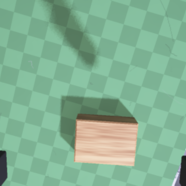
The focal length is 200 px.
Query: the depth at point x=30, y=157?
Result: 20.4 cm
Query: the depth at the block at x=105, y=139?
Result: 17.7 cm
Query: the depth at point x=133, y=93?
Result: 19.3 cm
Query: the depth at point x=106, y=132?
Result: 17.6 cm
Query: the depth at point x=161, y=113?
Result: 19.5 cm
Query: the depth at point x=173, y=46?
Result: 18.5 cm
